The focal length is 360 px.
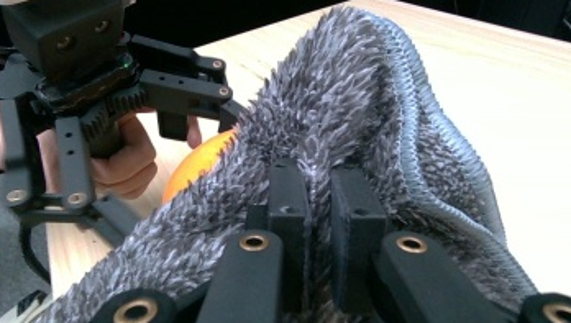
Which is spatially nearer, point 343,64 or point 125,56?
point 343,64

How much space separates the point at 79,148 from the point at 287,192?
125 mm

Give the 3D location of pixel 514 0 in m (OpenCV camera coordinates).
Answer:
(0.887, -0.624, 1.394)

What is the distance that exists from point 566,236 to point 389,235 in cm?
22.9

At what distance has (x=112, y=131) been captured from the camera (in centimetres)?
20.6

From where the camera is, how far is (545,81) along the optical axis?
382mm

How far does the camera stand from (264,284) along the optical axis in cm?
5.7

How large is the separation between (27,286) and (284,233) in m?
1.294

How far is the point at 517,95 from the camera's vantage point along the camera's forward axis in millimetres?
365

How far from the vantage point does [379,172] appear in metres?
0.093

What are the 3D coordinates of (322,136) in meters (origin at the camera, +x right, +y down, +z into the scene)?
(0.009, -0.006, 0.091)

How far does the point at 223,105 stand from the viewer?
7.62 inches

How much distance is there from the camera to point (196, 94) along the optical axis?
7.50 inches

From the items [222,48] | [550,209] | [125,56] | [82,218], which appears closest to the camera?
[82,218]

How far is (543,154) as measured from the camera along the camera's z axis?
294mm

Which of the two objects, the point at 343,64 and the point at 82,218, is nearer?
the point at 343,64

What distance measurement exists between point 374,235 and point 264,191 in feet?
0.100

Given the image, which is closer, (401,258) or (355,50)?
(401,258)

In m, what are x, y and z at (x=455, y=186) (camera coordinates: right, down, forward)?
(0.044, 0.006, 0.093)

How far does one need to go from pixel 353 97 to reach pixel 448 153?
0.029 metres

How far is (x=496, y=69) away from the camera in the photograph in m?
0.410

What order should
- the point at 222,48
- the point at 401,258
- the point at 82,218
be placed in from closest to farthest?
the point at 401,258 < the point at 82,218 < the point at 222,48

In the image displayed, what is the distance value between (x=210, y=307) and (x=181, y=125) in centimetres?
17.4
